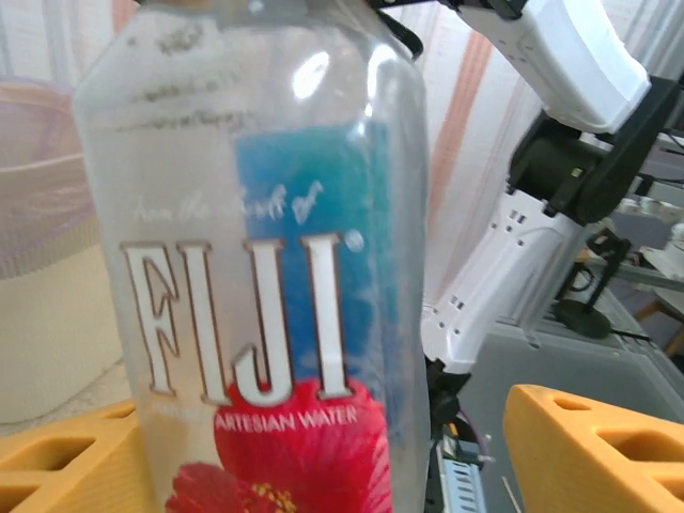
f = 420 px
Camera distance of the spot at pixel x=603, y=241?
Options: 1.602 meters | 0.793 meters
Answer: 0.793 meters
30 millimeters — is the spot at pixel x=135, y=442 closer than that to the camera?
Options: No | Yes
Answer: No
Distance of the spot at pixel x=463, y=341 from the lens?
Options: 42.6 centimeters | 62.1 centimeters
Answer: 42.6 centimeters
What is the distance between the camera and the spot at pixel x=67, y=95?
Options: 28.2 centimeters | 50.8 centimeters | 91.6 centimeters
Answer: 50.8 centimeters
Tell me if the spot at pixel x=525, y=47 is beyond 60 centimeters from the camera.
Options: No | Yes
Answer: No
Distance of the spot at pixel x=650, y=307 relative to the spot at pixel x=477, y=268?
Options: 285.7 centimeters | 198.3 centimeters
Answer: 198.3 centimeters
